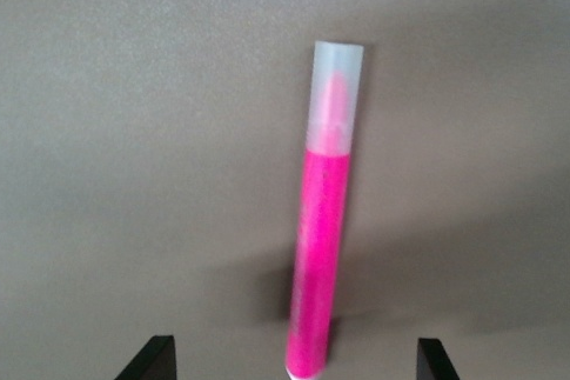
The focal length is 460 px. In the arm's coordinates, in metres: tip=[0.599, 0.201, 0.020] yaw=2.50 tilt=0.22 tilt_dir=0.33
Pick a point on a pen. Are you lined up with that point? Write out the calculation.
Pen: at (317, 246)
Where the gripper would land: (306, 333)
Offset right in the image ≈ 0.005 m
Offset up in the image ≈ 0.036 m
Image right, in the arm's axes = (cos(yaw), sin(yaw)) = (cos(2.50), sin(2.50)) = (-0.801, 0.598)
Image up, in the arm's axes = (-sin(yaw), cos(yaw)) = (-0.598, -0.801)
Move = offset right · image right + offset up · image up = 0.005 · (-0.801, 0.598) + 0.036 · (-0.598, -0.801) = (-0.026, -0.026) m
New position = tip + move = (0.599, 0.201) + (-0.026, -0.026) = (0.573, 0.175) m
Distance to move = √((-0.026)² + (-0.026)²) = 0.037 m
Lined up (within 0.02 m)? 0.037 ≥ 0.02, so no
